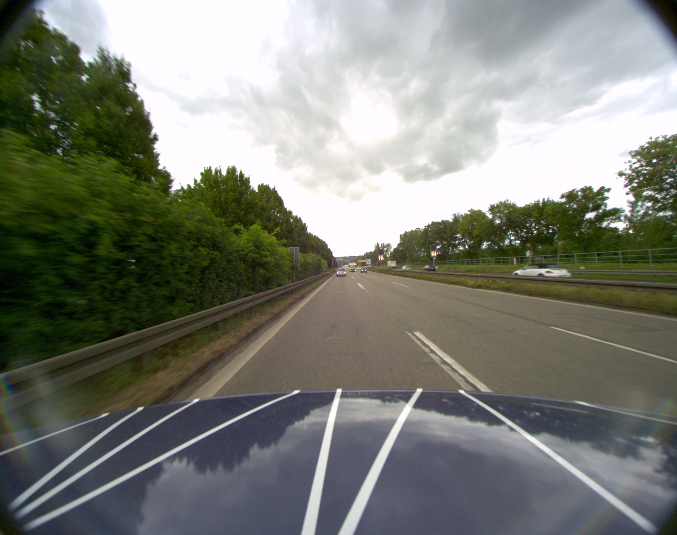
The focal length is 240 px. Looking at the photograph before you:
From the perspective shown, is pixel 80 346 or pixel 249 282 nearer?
pixel 80 346

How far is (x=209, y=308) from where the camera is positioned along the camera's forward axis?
6.30 metres

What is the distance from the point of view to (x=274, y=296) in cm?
956

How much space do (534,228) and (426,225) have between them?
110ft

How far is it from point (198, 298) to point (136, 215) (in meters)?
2.27

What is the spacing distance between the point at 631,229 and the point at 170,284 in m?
45.5

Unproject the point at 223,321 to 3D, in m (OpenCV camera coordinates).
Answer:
(-2.61, 1.15, 5.33)

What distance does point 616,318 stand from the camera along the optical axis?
6.76 m

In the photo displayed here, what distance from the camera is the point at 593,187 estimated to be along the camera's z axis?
2807 centimetres

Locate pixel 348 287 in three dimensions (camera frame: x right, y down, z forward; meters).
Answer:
(0.70, 1.40, 19.28)

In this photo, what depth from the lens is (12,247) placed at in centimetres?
230

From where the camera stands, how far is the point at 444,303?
9.96 m

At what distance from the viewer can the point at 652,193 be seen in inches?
846

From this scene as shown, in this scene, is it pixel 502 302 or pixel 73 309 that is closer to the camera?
pixel 73 309

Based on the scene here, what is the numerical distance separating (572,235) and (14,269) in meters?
41.6

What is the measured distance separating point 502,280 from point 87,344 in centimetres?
1679

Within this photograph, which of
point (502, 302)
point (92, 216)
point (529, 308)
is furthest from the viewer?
point (502, 302)

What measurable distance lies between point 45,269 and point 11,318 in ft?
1.98

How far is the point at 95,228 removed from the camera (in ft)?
10.4

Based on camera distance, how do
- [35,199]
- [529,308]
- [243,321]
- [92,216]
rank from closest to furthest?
[35,199], [92,216], [243,321], [529,308]

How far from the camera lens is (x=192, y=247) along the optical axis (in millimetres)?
5525

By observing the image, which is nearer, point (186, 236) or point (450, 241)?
point (186, 236)

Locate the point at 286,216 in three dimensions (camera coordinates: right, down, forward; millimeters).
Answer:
(-7558, -7578, 33940)
